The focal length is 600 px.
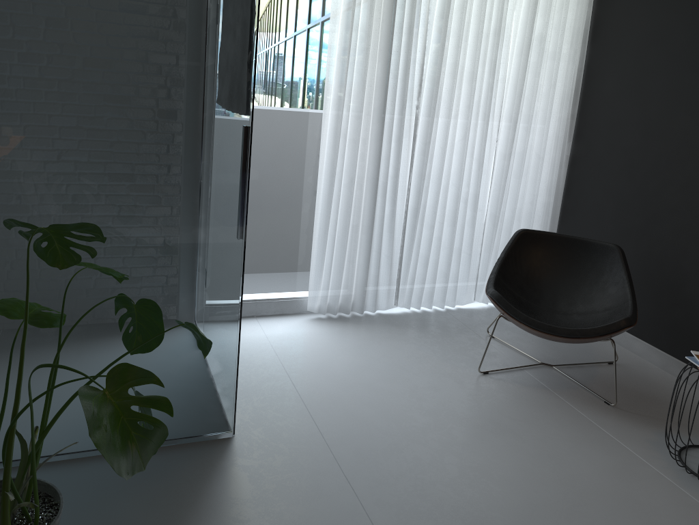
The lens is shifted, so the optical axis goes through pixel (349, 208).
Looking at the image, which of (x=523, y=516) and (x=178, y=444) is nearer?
(x=523, y=516)

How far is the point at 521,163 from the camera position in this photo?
13.3ft

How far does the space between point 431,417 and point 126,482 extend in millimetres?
1322

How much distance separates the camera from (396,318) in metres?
3.89

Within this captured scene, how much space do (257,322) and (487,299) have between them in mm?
1635

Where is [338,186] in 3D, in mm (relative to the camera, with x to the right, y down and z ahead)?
(-64, -130, 3628)

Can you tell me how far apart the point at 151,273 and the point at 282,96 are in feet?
5.28

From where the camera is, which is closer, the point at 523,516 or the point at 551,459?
the point at 523,516

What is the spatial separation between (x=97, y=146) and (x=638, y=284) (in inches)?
124

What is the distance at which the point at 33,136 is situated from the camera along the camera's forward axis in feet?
6.45

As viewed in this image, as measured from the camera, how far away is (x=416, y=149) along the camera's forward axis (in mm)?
3811

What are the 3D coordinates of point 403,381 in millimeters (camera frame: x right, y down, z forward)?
(277, 881, 3073)

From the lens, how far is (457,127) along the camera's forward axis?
12.7ft

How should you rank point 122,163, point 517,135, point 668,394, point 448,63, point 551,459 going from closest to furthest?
1. point 122,163
2. point 551,459
3. point 668,394
4. point 448,63
5. point 517,135

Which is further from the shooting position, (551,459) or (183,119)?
(551,459)

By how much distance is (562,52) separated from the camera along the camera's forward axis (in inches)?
158

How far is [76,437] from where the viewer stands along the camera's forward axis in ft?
7.39

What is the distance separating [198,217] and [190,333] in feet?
1.50

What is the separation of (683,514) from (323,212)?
2.27 meters

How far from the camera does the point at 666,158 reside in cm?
349

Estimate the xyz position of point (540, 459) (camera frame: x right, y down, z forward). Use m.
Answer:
(0.80, 1.05, 2.53)

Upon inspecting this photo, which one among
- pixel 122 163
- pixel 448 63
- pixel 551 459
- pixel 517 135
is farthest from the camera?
pixel 517 135

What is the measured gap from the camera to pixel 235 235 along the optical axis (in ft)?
7.52
